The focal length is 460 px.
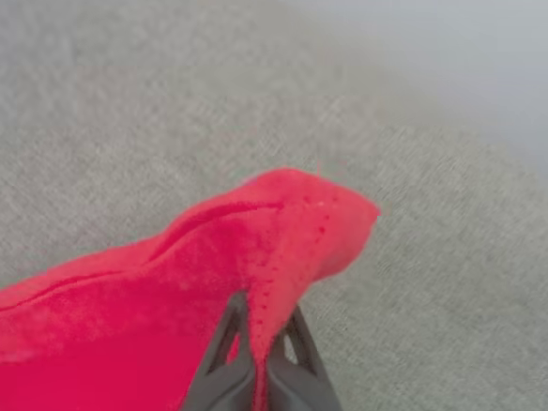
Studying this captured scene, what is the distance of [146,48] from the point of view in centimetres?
22.9

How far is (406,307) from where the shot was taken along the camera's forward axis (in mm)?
193

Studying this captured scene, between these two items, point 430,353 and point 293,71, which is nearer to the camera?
point 430,353

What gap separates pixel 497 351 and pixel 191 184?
0.144 m

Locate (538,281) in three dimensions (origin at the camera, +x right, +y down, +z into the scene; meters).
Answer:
(0.114, 0.033, 0.206)

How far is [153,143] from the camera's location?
0.684 feet

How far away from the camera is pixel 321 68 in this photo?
0.756ft

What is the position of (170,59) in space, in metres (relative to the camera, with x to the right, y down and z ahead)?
(-0.050, -0.070, 0.228)

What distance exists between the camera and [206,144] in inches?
8.31

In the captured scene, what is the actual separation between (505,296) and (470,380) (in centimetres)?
4.0

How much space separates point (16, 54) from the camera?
0.219 meters

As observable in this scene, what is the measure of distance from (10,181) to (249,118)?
4.23 inches

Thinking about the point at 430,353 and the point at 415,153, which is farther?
the point at 415,153

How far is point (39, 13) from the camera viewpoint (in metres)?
0.230

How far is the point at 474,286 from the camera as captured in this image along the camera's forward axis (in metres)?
0.201

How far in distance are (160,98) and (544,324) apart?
195mm

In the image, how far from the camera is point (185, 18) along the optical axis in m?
0.240

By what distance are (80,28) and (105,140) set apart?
0.216ft

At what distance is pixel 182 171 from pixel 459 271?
12.7 cm

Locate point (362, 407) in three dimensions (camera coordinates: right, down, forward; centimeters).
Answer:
(3.3, 7.7, 17.6)
